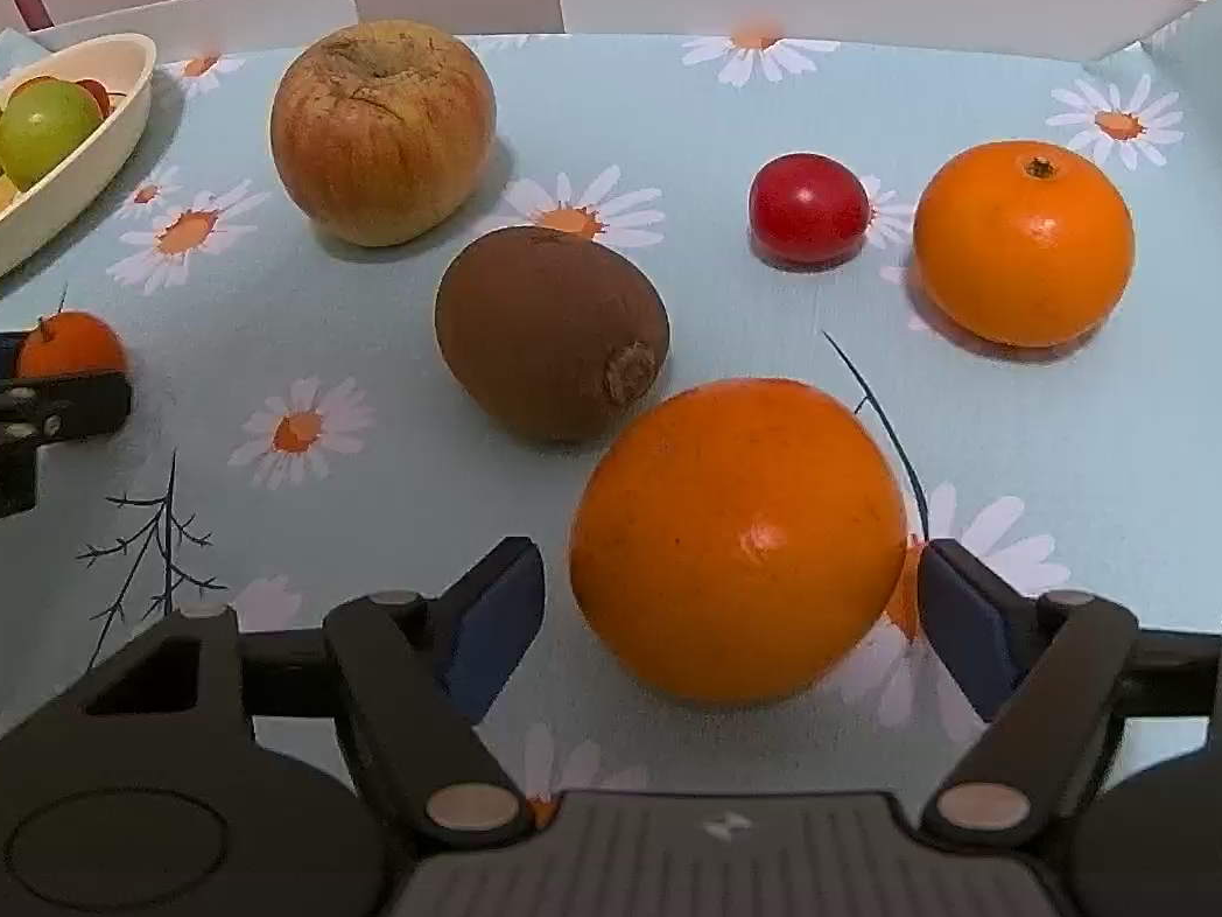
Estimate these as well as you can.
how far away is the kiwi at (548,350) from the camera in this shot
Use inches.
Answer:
The depth of the kiwi at (548,350) is 7 in.
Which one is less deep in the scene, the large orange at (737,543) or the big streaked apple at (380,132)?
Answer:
For the large orange at (737,543) versus the big streaked apple at (380,132), closer to the camera is the large orange.
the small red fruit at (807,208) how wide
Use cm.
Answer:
A gripper closing on the small red fruit at (807,208) needs an opening of about 3 cm.
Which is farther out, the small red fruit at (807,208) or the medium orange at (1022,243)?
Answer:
Of the small red fruit at (807,208) and the medium orange at (1022,243), the one with the larger depth is the small red fruit.
